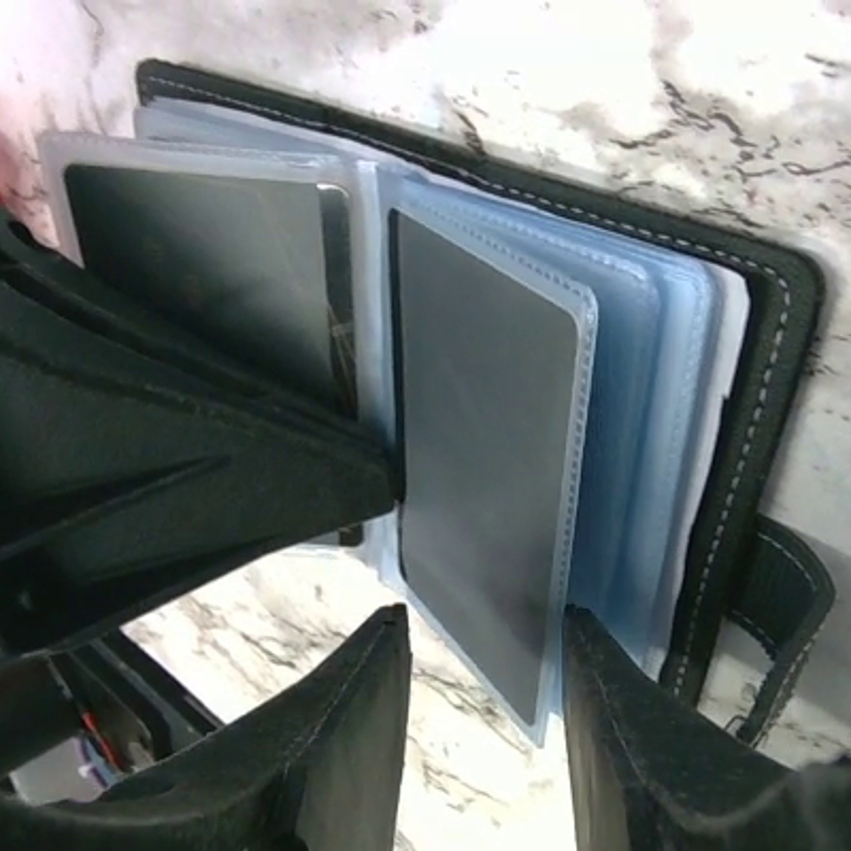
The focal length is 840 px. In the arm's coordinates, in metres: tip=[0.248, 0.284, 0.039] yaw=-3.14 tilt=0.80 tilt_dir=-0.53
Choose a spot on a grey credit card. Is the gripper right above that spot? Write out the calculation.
Grey credit card: pixel (494, 330)
Where the gripper would land: (518, 603)
Gap right in the picture: about -0.005 m
Gap up in the picture: about 0.050 m
Picture right, in the arm's axes = (cos(yaw), sin(yaw)) = (cos(-3.14), sin(-3.14)) = (-1.000, -0.002)
Picture up, in the arm's axes = (-sin(yaw), cos(yaw)) = (0.002, -1.000)
Move = gap right * picture right + gap up * picture up = -0.005 * (-1.000, -0.002) + 0.050 * (0.002, -1.000) = (0.005, -0.050) m
Goal = tip + move = (0.248, 0.284) + (0.005, -0.050) = (0.253, 0.234) m
Length of the move = sqrt(0.005^2 + (-0.050)^2) = 0.050 m
Lined up (within 0.02 m)? 0.050 >= 0.02, so no
